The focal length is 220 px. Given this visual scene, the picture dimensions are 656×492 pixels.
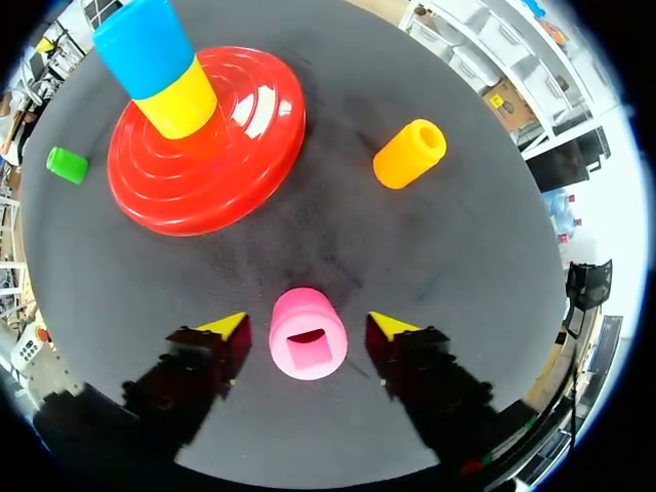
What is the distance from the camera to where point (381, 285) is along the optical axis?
5.58 inches

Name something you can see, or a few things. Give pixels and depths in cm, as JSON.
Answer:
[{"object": "orange", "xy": [407, 153], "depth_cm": 10.7}]

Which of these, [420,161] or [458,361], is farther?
[458,361]

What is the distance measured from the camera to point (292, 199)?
14.0 centimetres

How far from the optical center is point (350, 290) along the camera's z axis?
0.14m

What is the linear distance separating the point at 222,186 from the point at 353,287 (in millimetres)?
103

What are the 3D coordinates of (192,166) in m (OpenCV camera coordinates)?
(-0.076, -0.045, 0.112)

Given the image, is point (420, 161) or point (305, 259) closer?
point (420, 161)

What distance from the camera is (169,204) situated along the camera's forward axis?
10.9 centimetres

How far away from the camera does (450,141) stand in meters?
0.16

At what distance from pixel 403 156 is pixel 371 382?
0.522 feet

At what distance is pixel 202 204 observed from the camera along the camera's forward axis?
0.11m

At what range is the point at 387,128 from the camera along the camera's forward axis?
0.15m

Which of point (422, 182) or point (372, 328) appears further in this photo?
point (422, 182)

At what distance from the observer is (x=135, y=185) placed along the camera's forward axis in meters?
0.11

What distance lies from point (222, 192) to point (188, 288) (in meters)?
0.07

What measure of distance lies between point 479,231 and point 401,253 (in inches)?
3.47

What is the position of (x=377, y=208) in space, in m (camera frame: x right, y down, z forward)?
(0.043, -0.022, 0.146)
